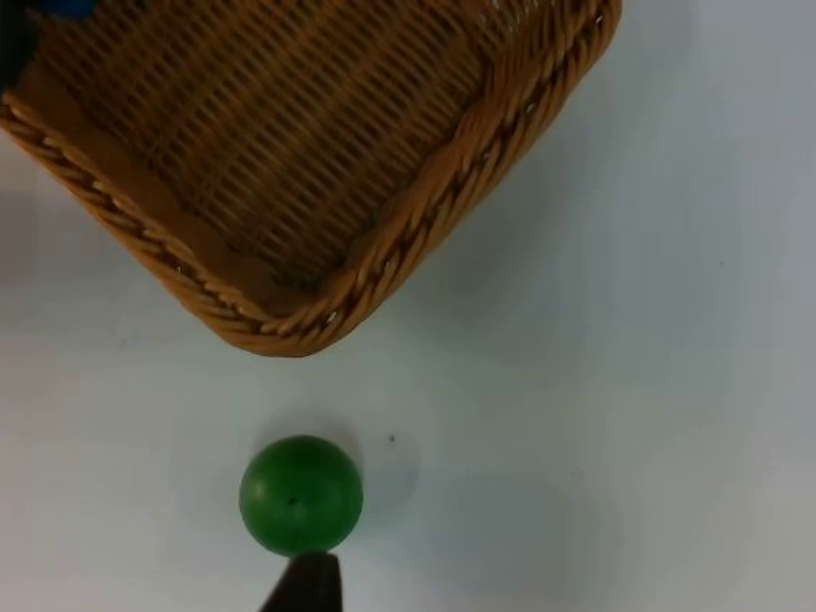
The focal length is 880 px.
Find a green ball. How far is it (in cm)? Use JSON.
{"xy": [298, 496], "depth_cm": 29.8}
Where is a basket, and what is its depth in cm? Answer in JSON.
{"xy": [282, 327], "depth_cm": 27.7}
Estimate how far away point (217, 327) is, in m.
0.281
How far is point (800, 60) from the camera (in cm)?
35.6
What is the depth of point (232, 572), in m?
0.336
